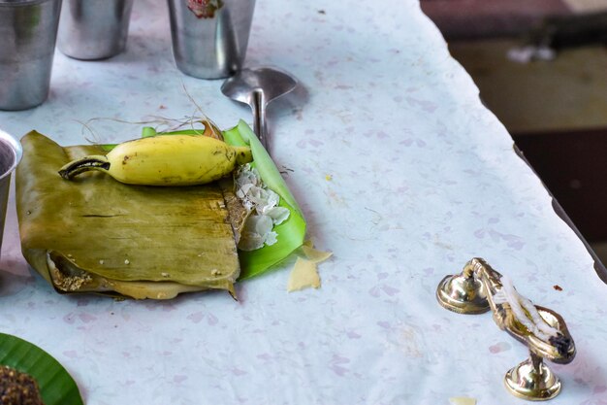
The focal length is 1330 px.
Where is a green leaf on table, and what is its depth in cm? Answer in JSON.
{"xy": [272, 183], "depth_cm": 86.3}
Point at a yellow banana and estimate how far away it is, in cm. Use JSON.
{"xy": [164, 160], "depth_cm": 84.3}
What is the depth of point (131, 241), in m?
0.81
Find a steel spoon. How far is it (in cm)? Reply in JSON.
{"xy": [258, 93], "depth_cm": 98.9}
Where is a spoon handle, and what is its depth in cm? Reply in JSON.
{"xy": [260, 120], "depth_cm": 96.2}
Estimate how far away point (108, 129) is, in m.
0.94
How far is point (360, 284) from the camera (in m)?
0.82
